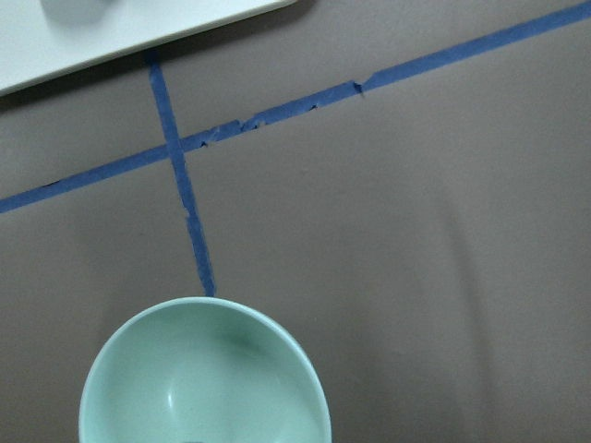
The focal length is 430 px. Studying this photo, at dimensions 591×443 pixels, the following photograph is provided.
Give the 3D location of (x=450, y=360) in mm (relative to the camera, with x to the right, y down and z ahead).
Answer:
(91, 83, 252)

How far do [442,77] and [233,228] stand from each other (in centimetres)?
16.1

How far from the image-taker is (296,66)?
0.278 metres

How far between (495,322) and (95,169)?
277 mm

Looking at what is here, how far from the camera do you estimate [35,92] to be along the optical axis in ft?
1.002

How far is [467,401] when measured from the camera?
249mm

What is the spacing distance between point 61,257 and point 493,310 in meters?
0.284

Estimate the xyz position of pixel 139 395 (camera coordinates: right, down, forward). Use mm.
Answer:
(-94, 105, 255)

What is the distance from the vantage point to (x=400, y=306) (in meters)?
0.259

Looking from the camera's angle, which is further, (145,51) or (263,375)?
(145,51)

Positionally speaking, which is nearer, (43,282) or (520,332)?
(520,332)

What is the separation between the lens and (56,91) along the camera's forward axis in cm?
30.3

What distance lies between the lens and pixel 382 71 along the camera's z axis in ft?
0.880

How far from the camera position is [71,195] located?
29.9 cm

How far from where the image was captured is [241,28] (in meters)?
0.285

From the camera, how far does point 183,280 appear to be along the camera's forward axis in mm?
282

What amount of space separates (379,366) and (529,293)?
0.319 feet

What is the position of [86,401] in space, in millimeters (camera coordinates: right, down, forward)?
(-113, 97, 228)

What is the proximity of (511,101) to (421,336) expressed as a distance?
0.492 feet

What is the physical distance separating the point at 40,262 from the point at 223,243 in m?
0.135
